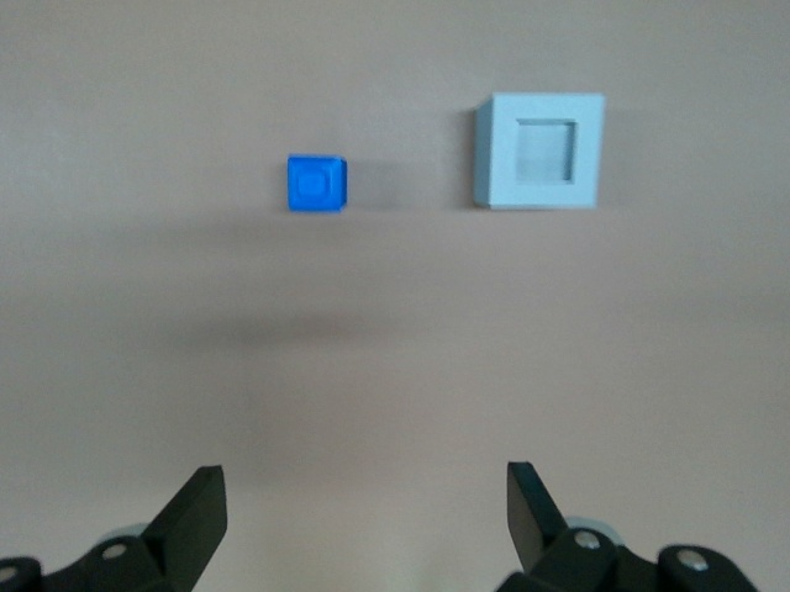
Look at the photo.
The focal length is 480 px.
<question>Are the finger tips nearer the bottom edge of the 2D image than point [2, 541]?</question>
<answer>no</answer>
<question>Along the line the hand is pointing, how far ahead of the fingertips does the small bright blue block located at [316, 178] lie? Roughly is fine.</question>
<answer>~25 centimetres</answer>
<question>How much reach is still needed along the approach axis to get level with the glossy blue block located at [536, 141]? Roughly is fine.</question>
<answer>~26 centimetres</answer>
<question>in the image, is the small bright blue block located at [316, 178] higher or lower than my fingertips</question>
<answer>higher</answer>
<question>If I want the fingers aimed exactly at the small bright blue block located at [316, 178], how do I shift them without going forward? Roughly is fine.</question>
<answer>left: 6 centimetres; up: 12 centimetres</answer>
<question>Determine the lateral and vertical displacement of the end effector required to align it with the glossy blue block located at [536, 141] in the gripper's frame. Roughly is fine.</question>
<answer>right: 12 centimetres; up: 15 centimetres</answer>
